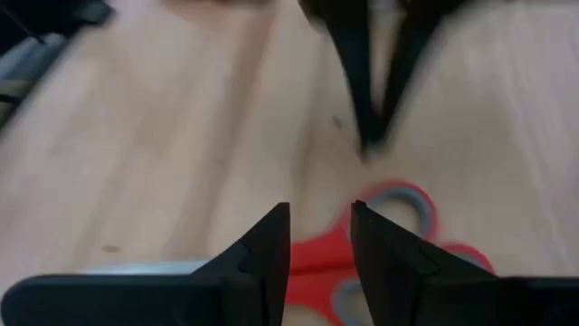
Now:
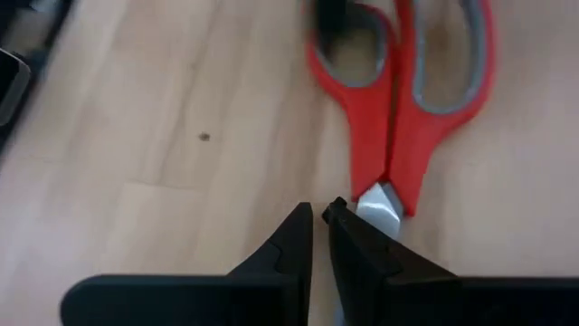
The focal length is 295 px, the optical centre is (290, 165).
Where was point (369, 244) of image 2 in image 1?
on the gripper
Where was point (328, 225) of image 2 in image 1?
on the gripper
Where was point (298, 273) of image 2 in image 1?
on the gripper
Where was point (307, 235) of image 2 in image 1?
on the gripper
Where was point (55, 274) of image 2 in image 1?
out of view
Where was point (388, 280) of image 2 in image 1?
on the gripper
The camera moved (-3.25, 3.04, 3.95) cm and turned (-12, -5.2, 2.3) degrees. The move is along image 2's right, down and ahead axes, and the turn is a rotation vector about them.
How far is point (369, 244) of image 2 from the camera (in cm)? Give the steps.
Match in image 1: it moves with the camera, so can't triangulate
Depth by eye ≈ 7.2 cm
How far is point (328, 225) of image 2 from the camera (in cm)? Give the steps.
Match in image 1: it moves with the camera, so can't triangulate
Depth by eye ≈ 10.5 cm
